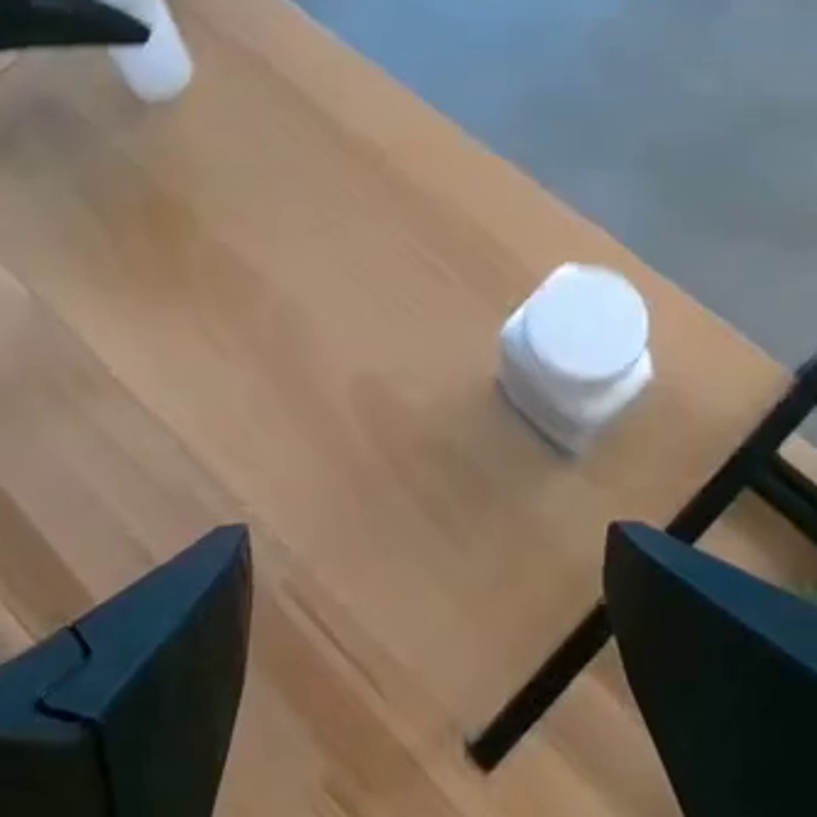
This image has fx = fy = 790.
From the camera's view, the white-capped bottle at (x=157, y=62) is not on which side of the small bottle at (x=576, y=373): left or right? right
Cropping away the half of the image with the small bottle at (x=576, y=373), which half would be kept, left or right? left
Say someone nudges the white-capped bottle at (x=157, y=62) straight away from the middle of the picture. Would it slide left or right? left
Would a depth camera at this viewpoint give the white-capped bottle at (x=157, y=62) a lesser depth reading than the small bottle at (x=576, y=373)? no
